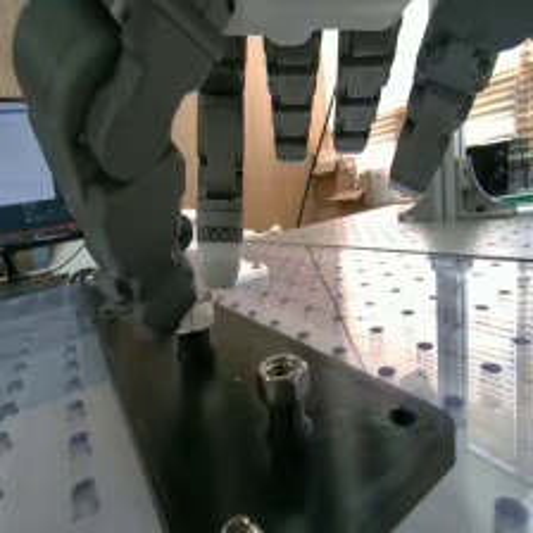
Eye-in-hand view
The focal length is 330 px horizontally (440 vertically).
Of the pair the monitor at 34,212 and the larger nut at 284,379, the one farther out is the monitor.
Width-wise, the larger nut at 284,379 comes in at 1.3 centimeters.
